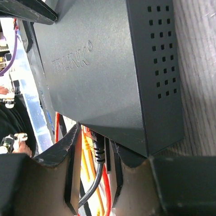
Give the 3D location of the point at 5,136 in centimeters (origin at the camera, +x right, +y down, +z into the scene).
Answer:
(-50.5, 14.1, 83.9)

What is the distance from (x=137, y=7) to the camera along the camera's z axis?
0.066 meters

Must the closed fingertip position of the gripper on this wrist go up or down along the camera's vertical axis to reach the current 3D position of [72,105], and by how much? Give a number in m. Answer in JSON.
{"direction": "up", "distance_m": 0.020}

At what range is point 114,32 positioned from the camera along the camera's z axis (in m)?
0.074

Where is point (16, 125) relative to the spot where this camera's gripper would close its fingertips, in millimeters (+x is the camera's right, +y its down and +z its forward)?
(-464, 75, 741)

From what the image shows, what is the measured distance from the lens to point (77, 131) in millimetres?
124

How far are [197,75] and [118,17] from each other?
4.0cm

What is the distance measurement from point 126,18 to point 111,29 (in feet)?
0.035

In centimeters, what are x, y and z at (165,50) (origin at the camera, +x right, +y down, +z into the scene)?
(2.4, -2.4, 7.5)

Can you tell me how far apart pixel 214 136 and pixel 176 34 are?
4.6 cm

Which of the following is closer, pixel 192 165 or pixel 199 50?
pixel 192 165

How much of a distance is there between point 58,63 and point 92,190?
11.1 centimetres

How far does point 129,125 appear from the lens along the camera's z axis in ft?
0.269

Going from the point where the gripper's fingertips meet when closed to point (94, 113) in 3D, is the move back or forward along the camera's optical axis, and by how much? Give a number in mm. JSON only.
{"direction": "back", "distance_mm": 39}

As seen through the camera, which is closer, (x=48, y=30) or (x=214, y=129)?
(x=214, y=129)

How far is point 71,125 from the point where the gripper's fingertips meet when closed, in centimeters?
11.5

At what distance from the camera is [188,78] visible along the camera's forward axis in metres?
0.078

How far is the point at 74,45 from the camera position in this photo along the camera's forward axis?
11.0 centimetres

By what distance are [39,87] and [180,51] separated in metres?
0.339

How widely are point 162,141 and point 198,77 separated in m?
0.031

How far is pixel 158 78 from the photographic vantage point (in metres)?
0.075

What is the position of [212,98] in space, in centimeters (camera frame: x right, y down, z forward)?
(4.2, -0.4, 7.2)

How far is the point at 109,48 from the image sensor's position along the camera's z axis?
8.0 cm

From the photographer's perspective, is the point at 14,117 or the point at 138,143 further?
the point at 14,117

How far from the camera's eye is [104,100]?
0.096 meters

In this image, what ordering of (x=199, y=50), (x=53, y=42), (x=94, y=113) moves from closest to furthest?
(x=199, y=50), (x=94, y=113), (x=53, y=42)

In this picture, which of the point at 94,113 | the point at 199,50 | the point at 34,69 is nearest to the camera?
the point at 199,50
